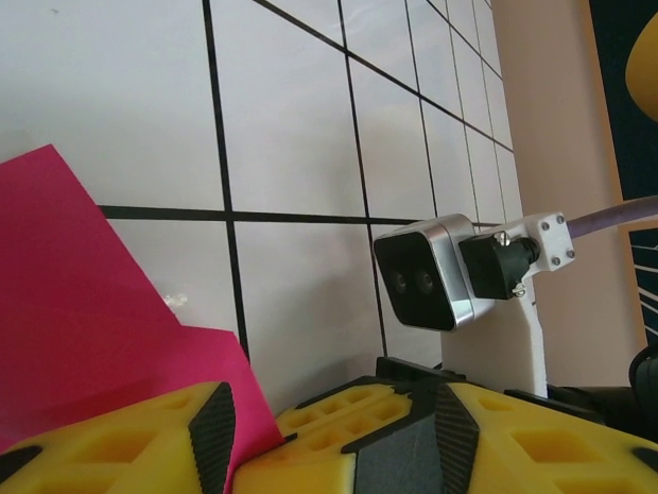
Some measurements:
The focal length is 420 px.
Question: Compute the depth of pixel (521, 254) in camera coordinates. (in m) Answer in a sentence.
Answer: Measured from the camera, pixel (521, 254) is 0.151 m away.

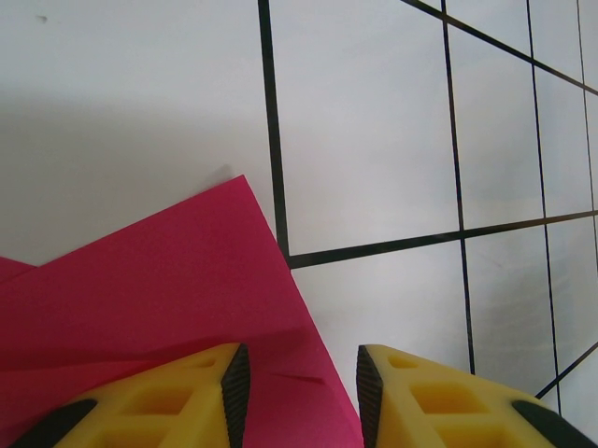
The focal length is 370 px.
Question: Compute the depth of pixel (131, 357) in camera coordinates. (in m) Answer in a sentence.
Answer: Measured from the camera, pixel (131, 357) is 0.081 m away.

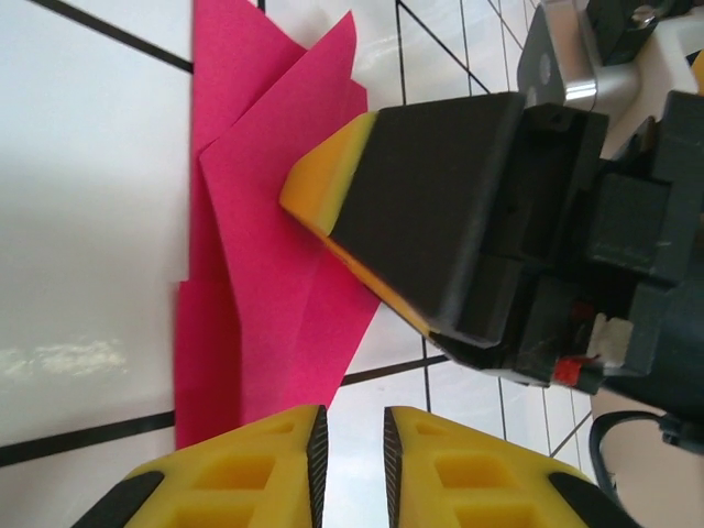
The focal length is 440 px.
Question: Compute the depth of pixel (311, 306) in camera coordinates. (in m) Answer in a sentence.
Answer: Measured from the camera, pixel (311, 306) is 0.157 m away.

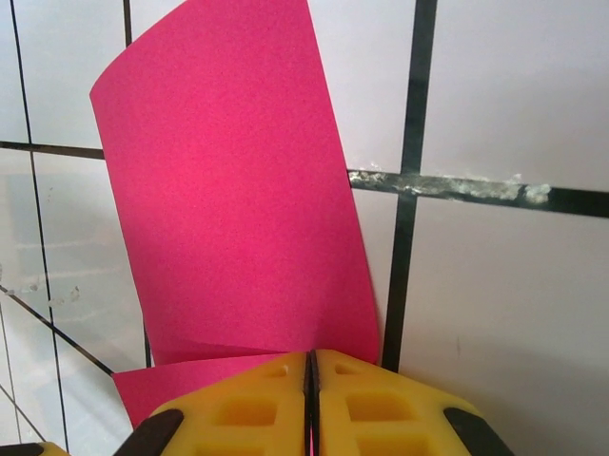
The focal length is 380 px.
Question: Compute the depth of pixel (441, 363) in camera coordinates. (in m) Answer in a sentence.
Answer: Measured from the camera, pixel (441, 363) is 0.075 m away.

